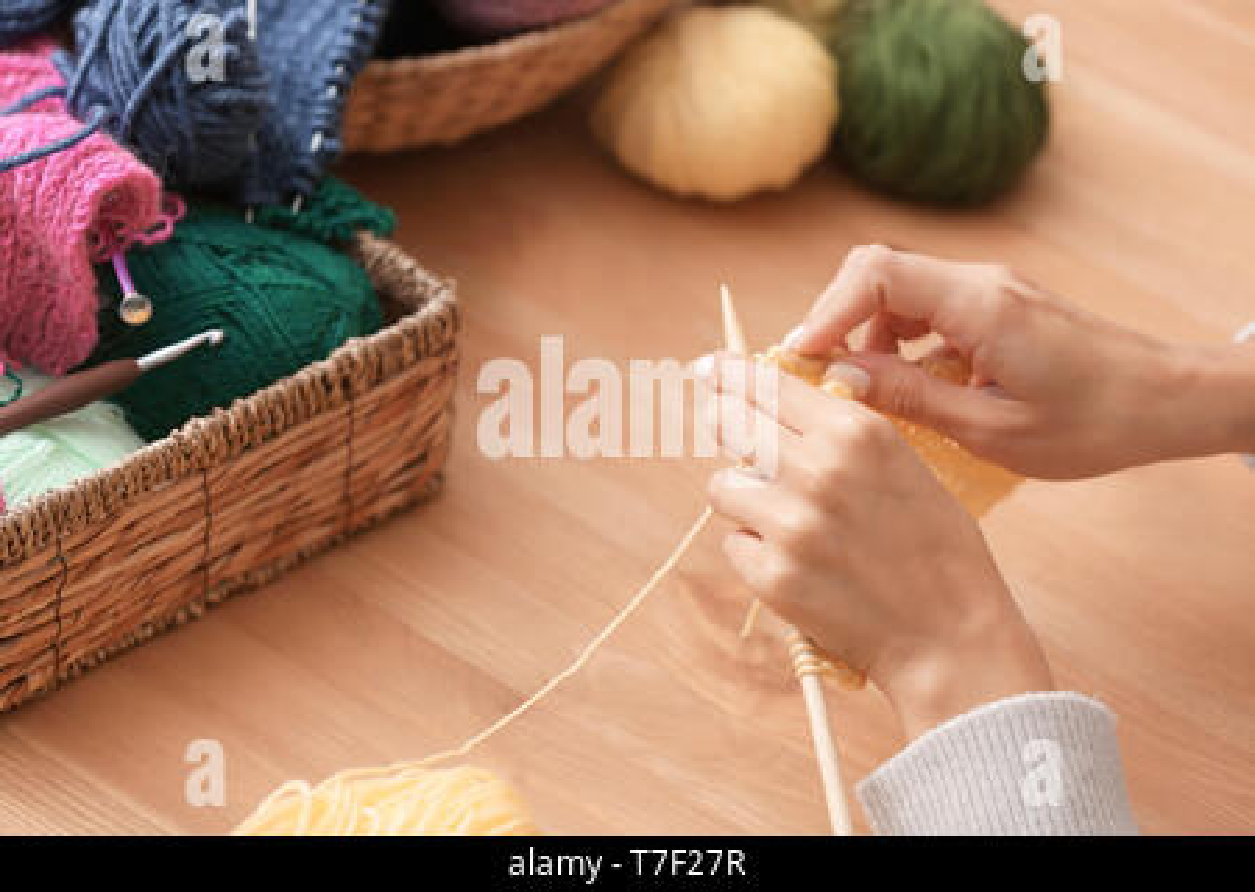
- Is the surface at 506,29 in front of the ball of yarn @ 394,806, as seen from the camera? Return a boolean.
- False
- Could you check which is nearer to the camera, the knitted sweater cuff @ 1008,773 or the surface at 679,662?
- The knitted sweater cuff @ 1008,773, it seems.
- How long would a straight line from the knitting needle @ 804,648 to the surface at 168,505 be?
- Around 25.6 centimeters, point to point.
- Tell me how far into the scene the knitting needle @ 804,648 sits, measured from the camera.
- The knitting needle @ 804,648 sits about 95.2 centimeters away.
- Out of the surface at 168,505 and the surface at 467,87, which one is the farther away?
- The surface at 467,87 lies farther out.
